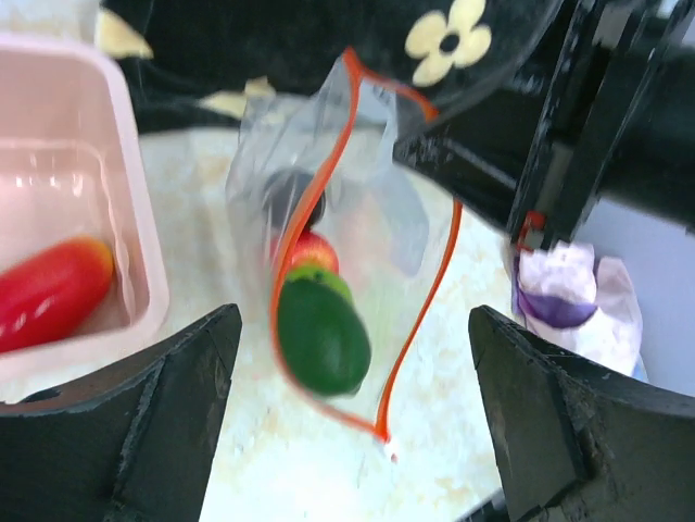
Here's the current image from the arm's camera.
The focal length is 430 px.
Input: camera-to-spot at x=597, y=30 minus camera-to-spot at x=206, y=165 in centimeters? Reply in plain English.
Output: Looks like -33.5 cm.
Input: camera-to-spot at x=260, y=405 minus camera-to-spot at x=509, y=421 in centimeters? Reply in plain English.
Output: Looks like 29.9 cm.
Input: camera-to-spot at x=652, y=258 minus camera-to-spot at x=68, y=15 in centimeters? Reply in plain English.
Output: Looks like 21.2 cm.
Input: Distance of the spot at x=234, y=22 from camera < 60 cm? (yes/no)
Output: Yes
